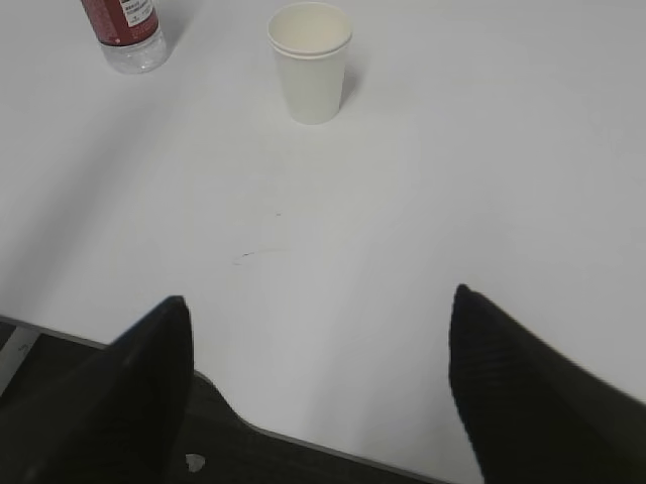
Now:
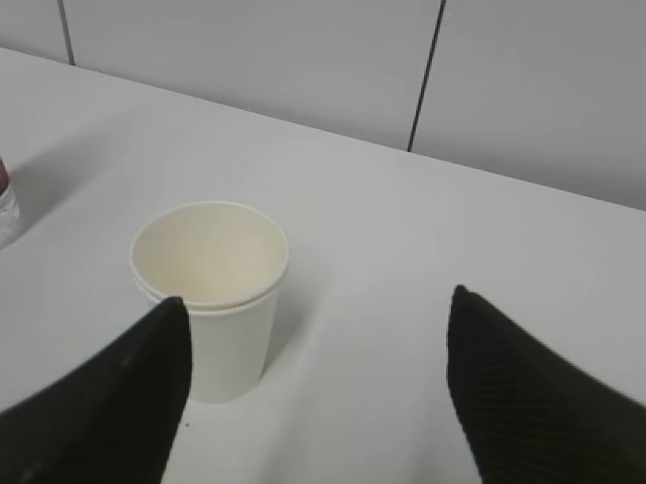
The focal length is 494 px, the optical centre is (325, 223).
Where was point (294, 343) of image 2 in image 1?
[343, 93]
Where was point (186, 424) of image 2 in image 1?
[293, 135]
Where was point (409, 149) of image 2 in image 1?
out of view
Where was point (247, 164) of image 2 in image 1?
out of view
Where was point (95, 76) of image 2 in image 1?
out of view
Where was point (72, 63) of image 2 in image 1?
out of view
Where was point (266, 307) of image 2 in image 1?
[334, 56]
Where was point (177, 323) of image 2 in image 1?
on the gripper
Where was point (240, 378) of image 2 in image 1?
[320, 106]
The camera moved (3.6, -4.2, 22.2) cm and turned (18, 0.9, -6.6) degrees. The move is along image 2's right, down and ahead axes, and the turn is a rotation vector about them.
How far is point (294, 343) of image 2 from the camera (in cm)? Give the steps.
In image 1: (343, 93)
Lens distortion: small
With the camera's turn undone = (343, 93) rotated by (-18, -0.9, 6.6) degrees = (340, 253)
Parallax in y = 253 - 343 = -90 px
Pixels from centre = 253 - 223 = 30 px
Depth = (focal length * move down - pixels from centre * move ahead) / parallax = (494 * (-4.2) - 30 * 22.2) / (-90) = (-2074.8 - 666) / (-90) = -2740.8 / (-90) = 30.5 cm
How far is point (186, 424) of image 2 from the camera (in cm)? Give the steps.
In image 1: (293, 135)
Lens distortion: small
With the camera's turn undone = (293, 135) rotated by (-18, -0.9, 6.6) degrees = (287, 288)
Parallax in y = 288 - 424 = -136 px
Pixels from centre = 288 - 223 = 65 px
Depth = (focal length * move down - pixels from centre * move ahead) / parallax = (494 * (-4.2) - 65 * 22.2) / (-136) = (-2074.8 - 1443) / (-136) = -3517.8 / (-136) = 25.9 cm
